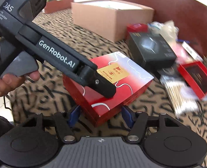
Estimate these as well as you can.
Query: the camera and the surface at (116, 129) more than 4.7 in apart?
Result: yes
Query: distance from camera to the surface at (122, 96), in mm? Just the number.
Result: 142
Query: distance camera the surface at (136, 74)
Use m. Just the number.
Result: 0.173
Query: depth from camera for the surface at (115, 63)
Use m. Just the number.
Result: 0.186
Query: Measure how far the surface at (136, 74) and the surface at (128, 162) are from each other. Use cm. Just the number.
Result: 14.8
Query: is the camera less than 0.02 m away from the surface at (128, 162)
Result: no
